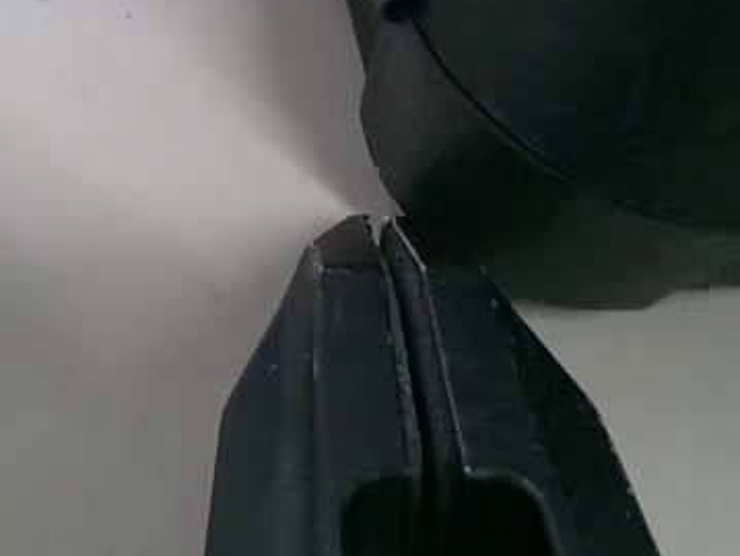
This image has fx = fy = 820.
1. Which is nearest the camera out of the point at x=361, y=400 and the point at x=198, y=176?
the point at x=361, y=400
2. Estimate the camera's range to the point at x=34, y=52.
10.5 cm
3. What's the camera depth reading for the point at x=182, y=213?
10.2 cm
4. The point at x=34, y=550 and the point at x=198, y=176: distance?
4.7 cm
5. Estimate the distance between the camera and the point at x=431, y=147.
8.5 cm
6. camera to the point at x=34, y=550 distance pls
8.6 cm
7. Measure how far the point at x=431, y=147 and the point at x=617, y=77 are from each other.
2.2 cm
